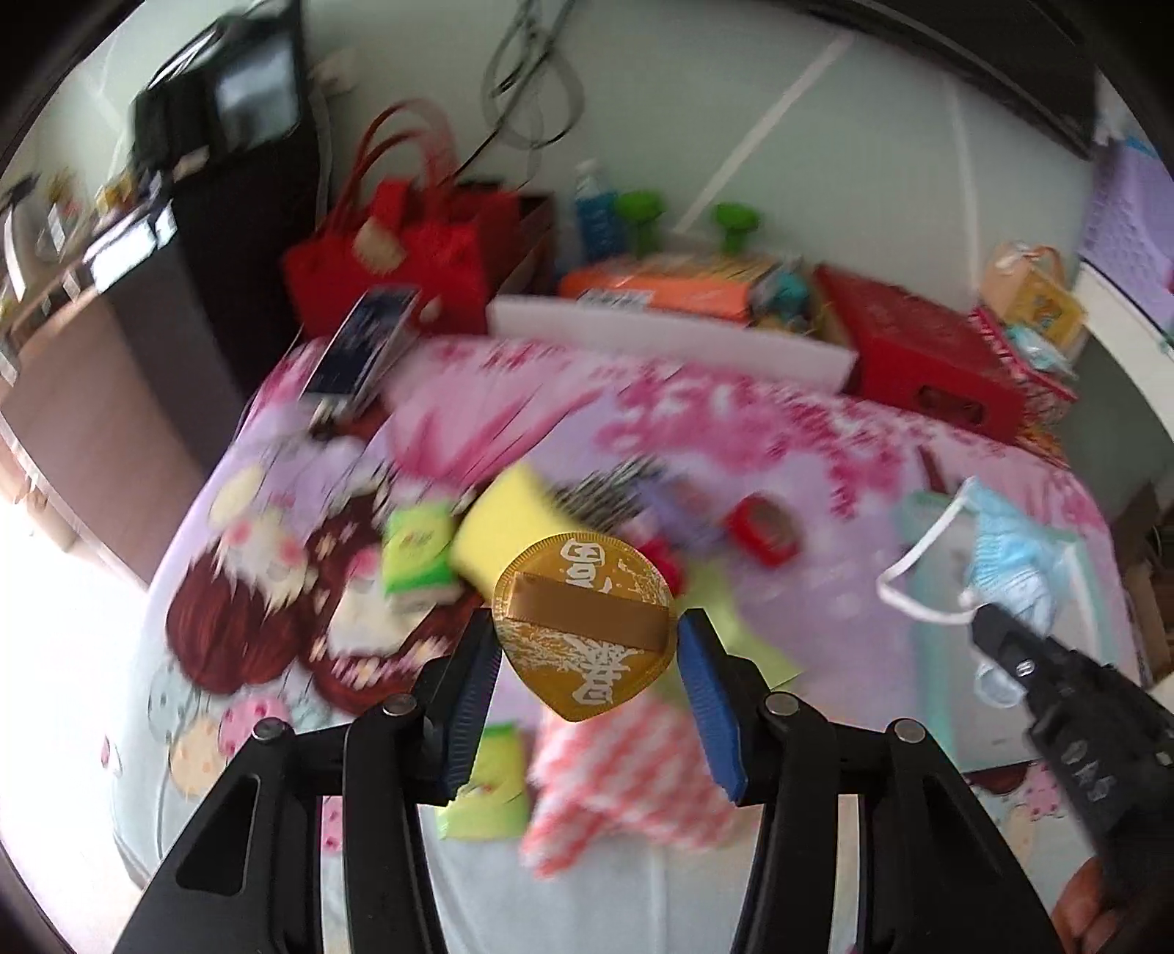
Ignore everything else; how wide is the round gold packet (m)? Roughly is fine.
0.05 m
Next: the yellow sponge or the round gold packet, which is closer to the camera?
The round gold packet
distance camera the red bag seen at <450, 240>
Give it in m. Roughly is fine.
0.41 m
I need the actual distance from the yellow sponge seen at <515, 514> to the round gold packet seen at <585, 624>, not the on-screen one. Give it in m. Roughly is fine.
0.15 m
